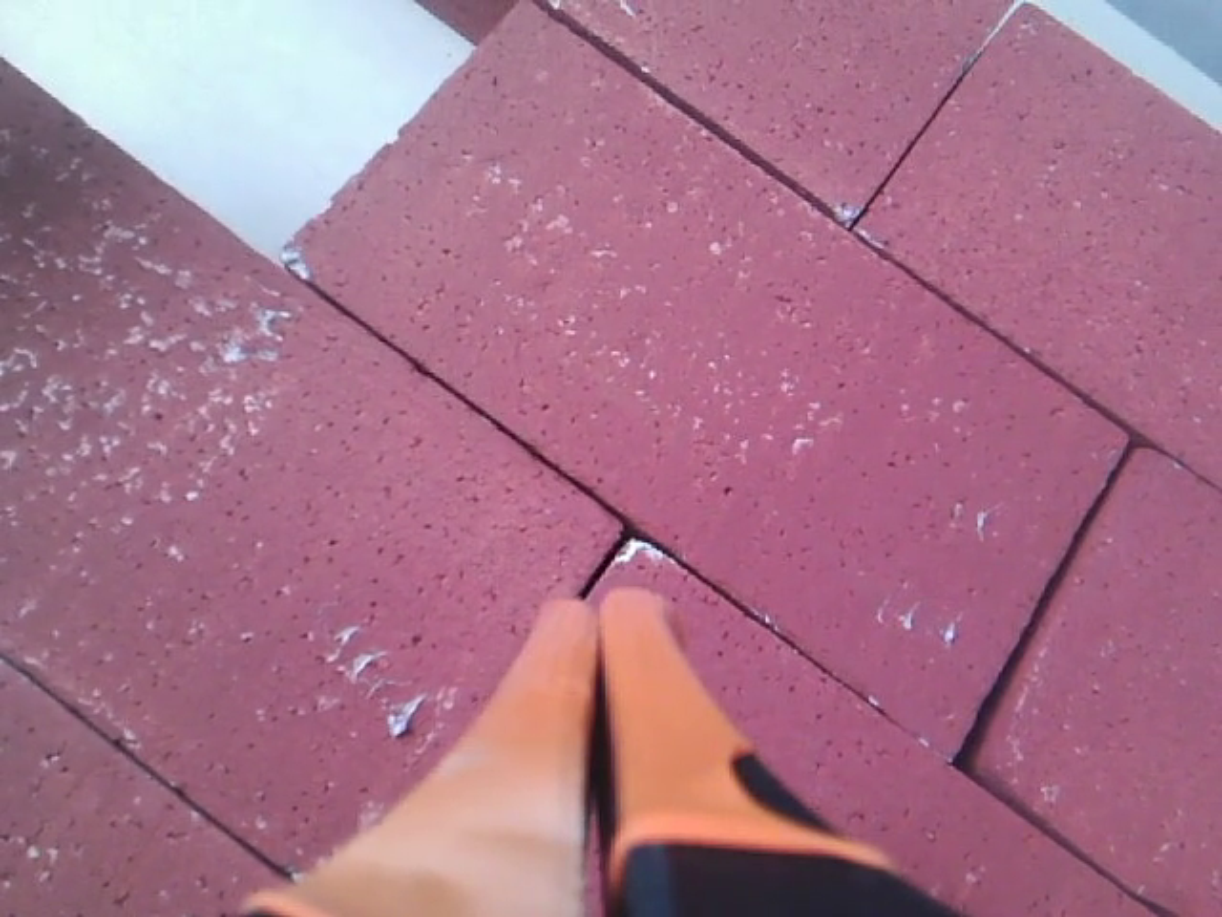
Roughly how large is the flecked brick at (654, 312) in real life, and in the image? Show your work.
Physical size ≈ 23.1 cm
Endpoints: (407, 128), (1035, 595)
Size in pixels = √((1035 - 407)² + (595 - 128)²) = 783 px
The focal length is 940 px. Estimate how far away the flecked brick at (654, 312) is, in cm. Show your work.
Distance from the camera = focal length × physical size / size in pixels = 940 × 23.1 / 783 = 27.7 cm
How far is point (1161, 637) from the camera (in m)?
0.275
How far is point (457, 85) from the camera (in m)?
0.293
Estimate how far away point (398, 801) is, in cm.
23.6
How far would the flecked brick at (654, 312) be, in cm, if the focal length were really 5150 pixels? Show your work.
Distance from the camera = focal length × physical size / size in pixels = 5150 × 23.1 / 783 = 151.9 cm
